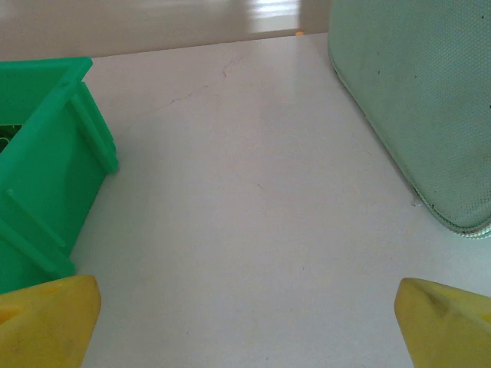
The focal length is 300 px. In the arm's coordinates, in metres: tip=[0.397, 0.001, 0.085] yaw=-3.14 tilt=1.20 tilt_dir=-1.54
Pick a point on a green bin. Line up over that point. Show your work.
Green bin: pixel (57, 145)
Where the gripper would land: (258, 351)
Error right in the image ≈ -0.111 m
Error up in the image ≈ 0.092 m
Image right, in the arm's axes = (cos(yaw), sin(yaw)) = (cos(-3.14), sin(-3.14)) = (-1.000, -0.002)
Image up, in the arm's axes = (-sin(yaw), cos(yaw)) = (0.002, -1.000)
Move = error right · image right + error up · image up = -0.111 · (-1.000, -0.002) + 0.092 · (0.002, -1.000) = (0.111, -0.092) m
Target = tip + move = (0.397, 0.001) + (0.111, -0.092) = (0.508, -0.091) m
Length of the move = √(0.111² + (-0.092)²) = 0.144 m
Lined up before the move (within 0.02 m)? 0.144 ≥ 0.02, so no
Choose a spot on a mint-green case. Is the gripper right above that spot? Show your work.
Mint-green case: pixel (411, 60)
Where the gripper would land: (258, 351)
Error right in the image ≈ 0.102 m
Error up in the image ≈ 0.146 m
Image right, in the arm's axes = (cos(yaw), sin(yaw)) = (cos(-3.14), sin(-3.14)) = (-1.000, -0.002)
Image up, in the arm's axes = (-sin(yaw), cos(yaw)) = (0.002, -1.000)
Move = error right · image right + error up · image up = 0.102 · (-1.000, -0.002) + 0.146 · (0.002, -1.000) = (-0.102, -0.146) m
Target = tip + move = (0.397, 0.001) + (-0.102, -0.146) = (0.295, -0.145) m
Length of the move = √((-0.102)² + (-0.146)²) = 0.178 m
Lined up (within 0.02 m)? 0.178 ≥ 0.02, so no
